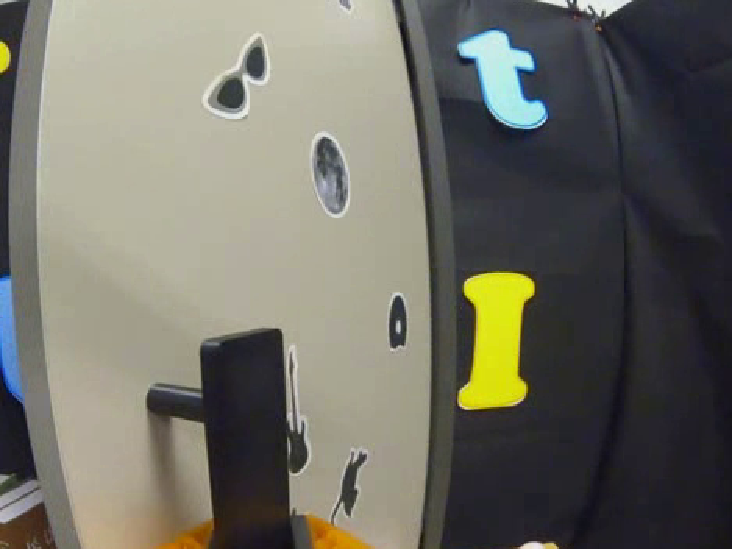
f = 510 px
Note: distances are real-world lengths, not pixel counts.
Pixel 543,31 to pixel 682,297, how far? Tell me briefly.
Roughly 69.5 cm in a straight line.
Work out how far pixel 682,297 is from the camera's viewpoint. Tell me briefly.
Depth: 90.5 cm.
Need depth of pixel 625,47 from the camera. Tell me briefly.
About 95.7 cm from the camera.
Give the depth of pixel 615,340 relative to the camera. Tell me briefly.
About 96.0 cm.
